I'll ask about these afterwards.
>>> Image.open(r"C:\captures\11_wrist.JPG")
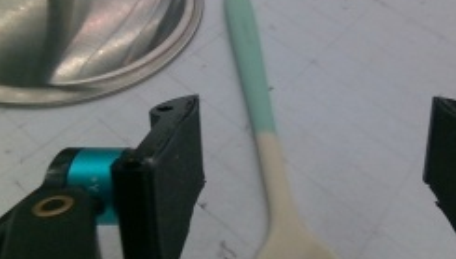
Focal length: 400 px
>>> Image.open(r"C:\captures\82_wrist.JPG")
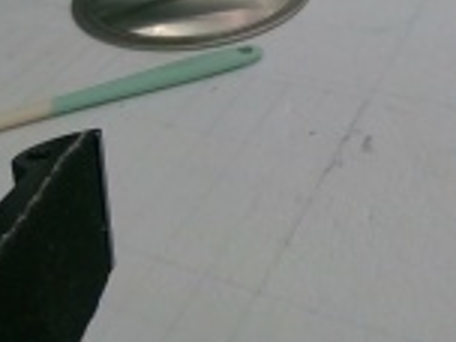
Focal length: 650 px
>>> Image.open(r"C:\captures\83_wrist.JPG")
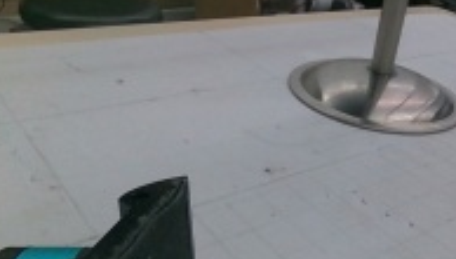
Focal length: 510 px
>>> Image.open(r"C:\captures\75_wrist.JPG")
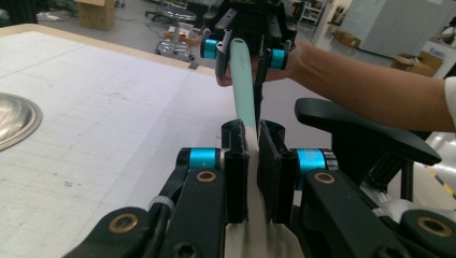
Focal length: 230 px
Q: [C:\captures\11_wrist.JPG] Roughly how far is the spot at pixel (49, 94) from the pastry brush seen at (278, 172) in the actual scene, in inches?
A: 4
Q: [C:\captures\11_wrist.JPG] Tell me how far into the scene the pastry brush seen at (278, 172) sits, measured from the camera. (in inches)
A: 7
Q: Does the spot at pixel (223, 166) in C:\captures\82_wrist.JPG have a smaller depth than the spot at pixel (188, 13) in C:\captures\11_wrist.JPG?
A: no
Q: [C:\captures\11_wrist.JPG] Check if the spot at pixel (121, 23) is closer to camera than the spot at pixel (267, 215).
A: no
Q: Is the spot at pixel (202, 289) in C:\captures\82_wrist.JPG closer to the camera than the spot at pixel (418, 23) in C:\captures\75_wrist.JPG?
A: yes
